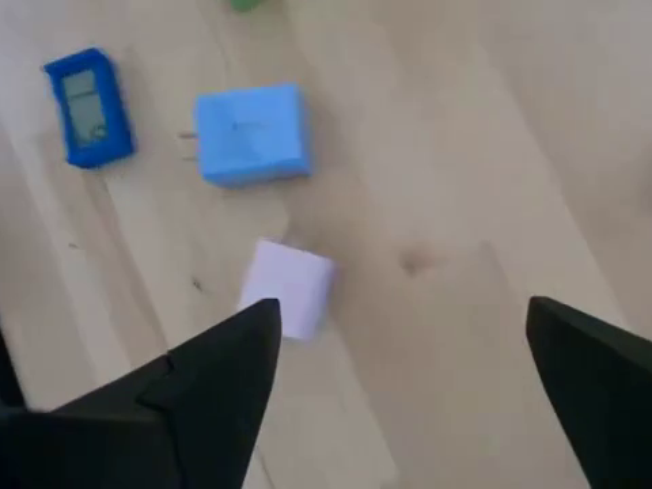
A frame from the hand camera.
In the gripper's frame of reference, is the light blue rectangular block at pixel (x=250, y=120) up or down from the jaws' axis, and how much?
Up: 1.3 in
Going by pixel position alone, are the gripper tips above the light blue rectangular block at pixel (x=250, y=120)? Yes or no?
No
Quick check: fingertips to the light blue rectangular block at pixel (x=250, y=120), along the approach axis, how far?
5.5 in
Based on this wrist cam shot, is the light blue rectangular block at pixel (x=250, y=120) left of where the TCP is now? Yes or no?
Yes
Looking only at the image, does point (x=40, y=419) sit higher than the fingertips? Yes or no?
No
